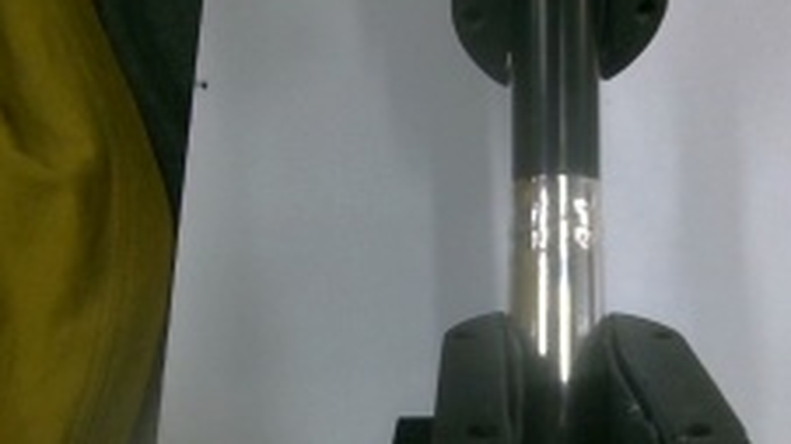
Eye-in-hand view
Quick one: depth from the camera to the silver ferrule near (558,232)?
about 84mm
